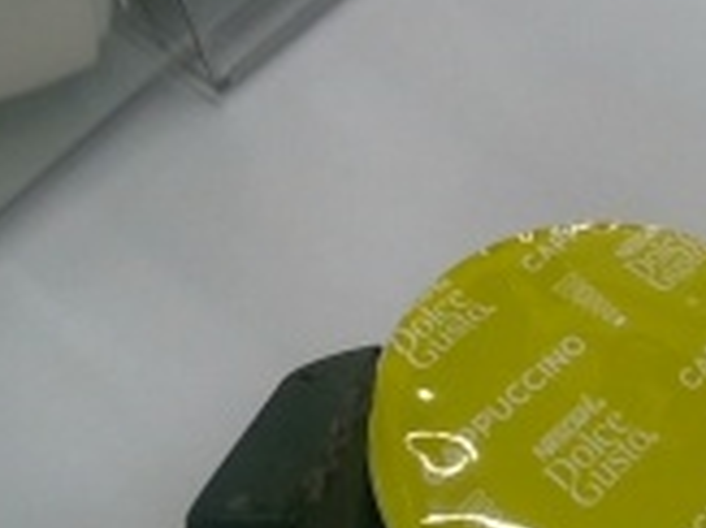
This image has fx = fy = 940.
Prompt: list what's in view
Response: coffee pod, dark object, clear plastic piece, whitish surface

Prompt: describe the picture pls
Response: A coffee pod with a shiny yellow-green lid sits next to a dark object over a whitish surface, with a clear plastic item in the top left corner.

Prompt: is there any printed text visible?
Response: yes, there is

Prompt: Need depth of the little yellow-topped coffee pod at (630, 465) from the camera.
Response: 83 mm

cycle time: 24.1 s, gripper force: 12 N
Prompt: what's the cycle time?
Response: The cycle time is 24.1 s.

